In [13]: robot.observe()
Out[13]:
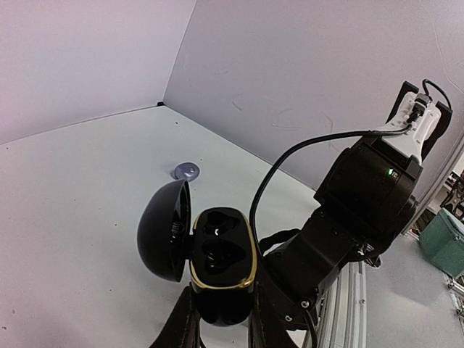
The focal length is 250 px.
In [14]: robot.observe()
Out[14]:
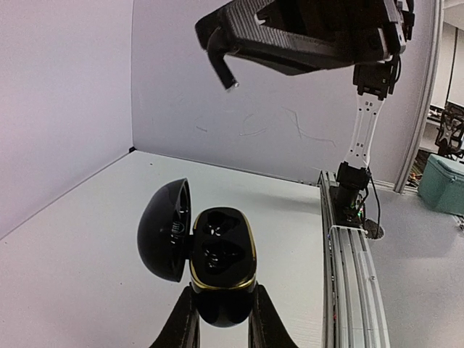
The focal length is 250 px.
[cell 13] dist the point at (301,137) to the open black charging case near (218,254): 76.7 cm
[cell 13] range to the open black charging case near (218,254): 9.0 cm
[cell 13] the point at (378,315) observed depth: 37.3 cm
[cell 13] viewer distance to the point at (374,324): 34.9 cm
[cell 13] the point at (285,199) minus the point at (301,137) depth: -15.2 cm
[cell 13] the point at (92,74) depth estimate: 57.8 cm
